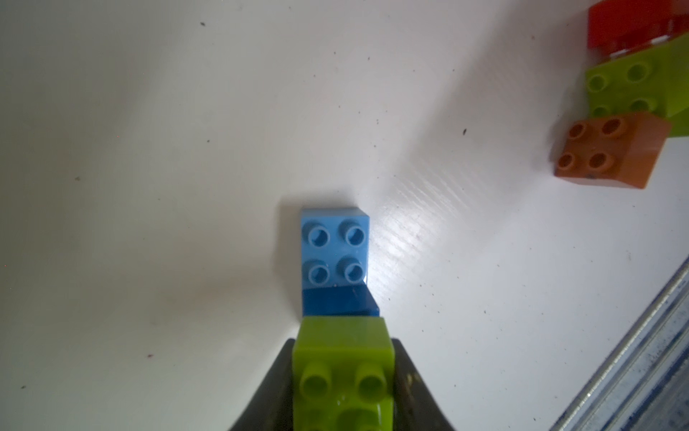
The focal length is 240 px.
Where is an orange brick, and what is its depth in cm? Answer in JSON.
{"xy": [613, 147], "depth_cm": 12.1}
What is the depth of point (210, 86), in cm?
10.3
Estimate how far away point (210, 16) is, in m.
0.098
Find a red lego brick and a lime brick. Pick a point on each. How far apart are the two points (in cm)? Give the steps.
Red lego brick: at (625, 23), depth ≈ 11.8 cm
Lime brick: at (343, 353), depth ≈ 7.2 cm
Difference in the image plane ≈ 18.9 cm
Depth difference = 11.8 − 7.2 = 4.6 cm
Distance = √(difference in the image plane² + depth difference²) = √(18.9² + 4.6²) = 19.5 cm
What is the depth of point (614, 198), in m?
0.157
